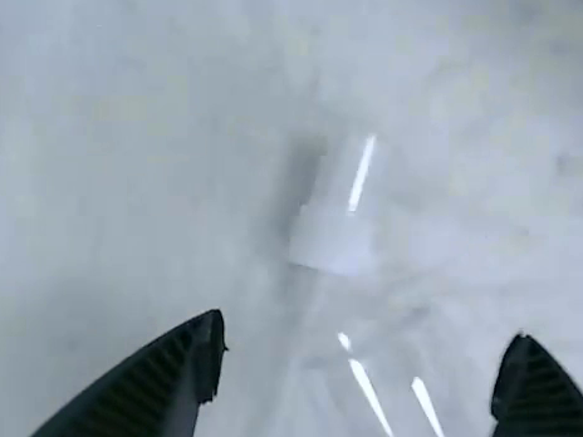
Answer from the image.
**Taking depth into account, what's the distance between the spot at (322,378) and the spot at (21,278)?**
10.2 centimeters

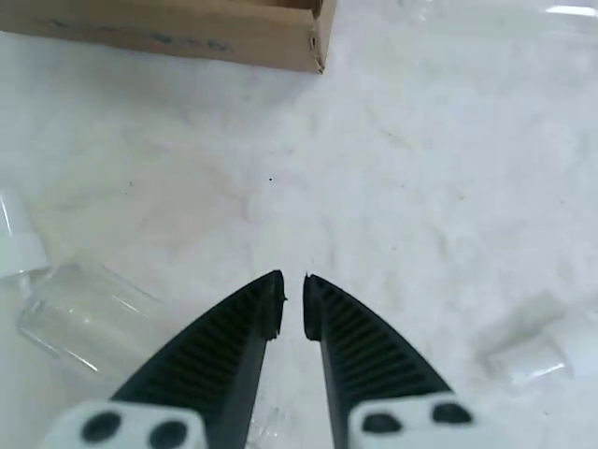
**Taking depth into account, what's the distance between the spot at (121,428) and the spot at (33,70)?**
19.6 centimeters

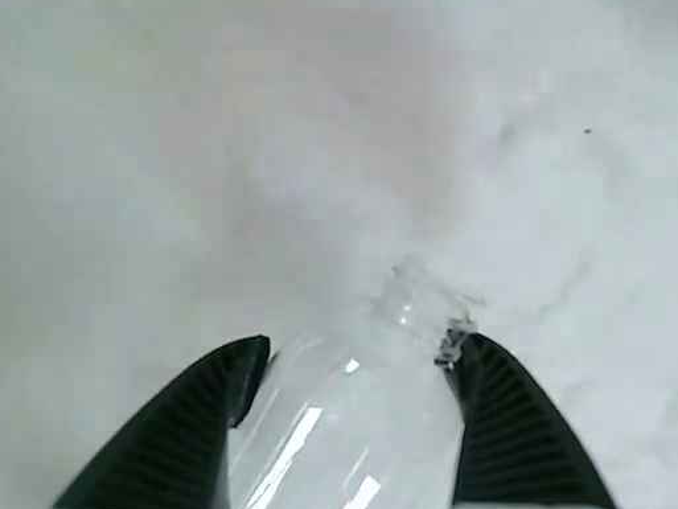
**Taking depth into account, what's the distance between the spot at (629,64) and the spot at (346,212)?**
7.1 centimeters

